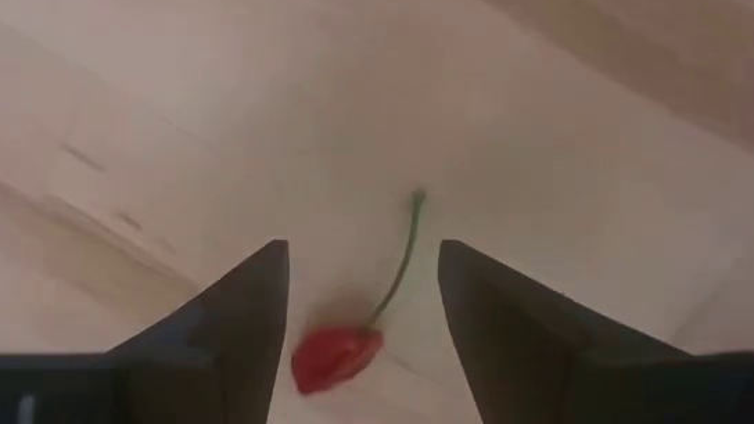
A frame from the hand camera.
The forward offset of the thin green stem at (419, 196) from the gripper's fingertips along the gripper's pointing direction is 2 cm.
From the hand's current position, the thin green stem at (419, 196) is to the right.
